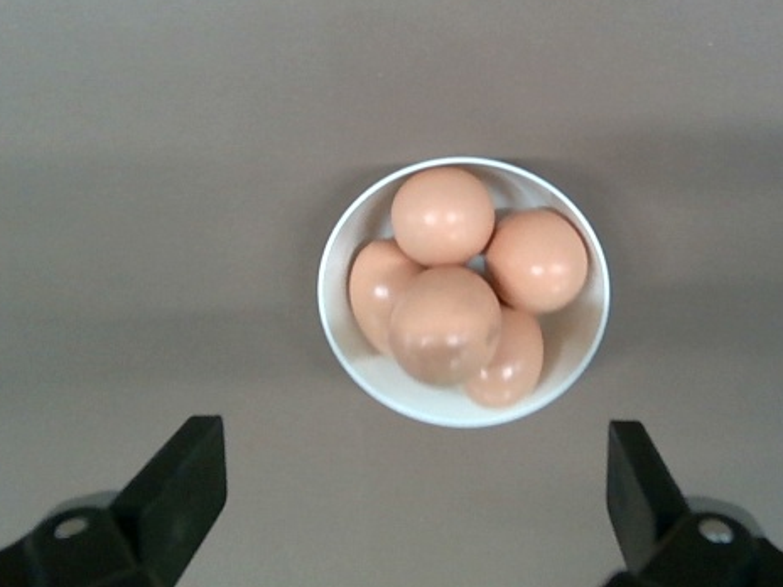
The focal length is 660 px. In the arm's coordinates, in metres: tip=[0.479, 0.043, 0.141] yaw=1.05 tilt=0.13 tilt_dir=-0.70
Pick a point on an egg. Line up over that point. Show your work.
Egg: at (448, 312)
Where the gripper would land: (436, 316)
Offset right in the picture ≈ 0.004 m
Offset up in the picture ≈ 0.000 m
Picture right, in the arm's axes = (cos(yaw), sin(yaw)) = (cos(1.05), sin(1.05)) = (0.498, 0.867)
Picture up, in the arm's axes = (-sin(yaw), cos(yaw)) = (-0.867, 0.498)
Move = offset right × picture right + offset up × picture up = 0.004 × (0.498, 0.867) + 0.000 × (-0.867, 0.498) = (0.002, 0.003) m
New position = tip + move = (0.479, 0.043) + (0.002, 0.003) = (0.481, 0.046) m
Distance to move = √(0.002² + 0.003²) = 0.004 m
Lined up before the move (within 0.02 m)? 0.004 < 0.02, so yes
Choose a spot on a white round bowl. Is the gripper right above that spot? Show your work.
White round bowl: at (574, 328)
Where the gripper would land: (436, 316)
Offset right in the picture ≈ 0.056 m
Offset up in the picture ≈ -0.027 m
Picture right, in the arm's axes = (cos(yaw), sin(yaw)) = (cos(1.05), sin(1.05)) = (0.498, 0.867)
Picture up, in the arm's axes = (-sin(yaw), cos(yaw)) = (-0.867, 0.498)
Move = offset right × picture right + offset up × picture up = 0.056 × (0.498, 0.867) + (-0.027) × (-0.867, 0.498) = (0.051, 0.035) m
New position = tip + move = (0.479, 0.043) + (0.051, 0.035) = (0.530, 0.078) m
Distance to move = √(0.051² + 0.035²) = 0.062 m
Lined up (within 0.02 m)? 0.062 ≥ 0.02, so no
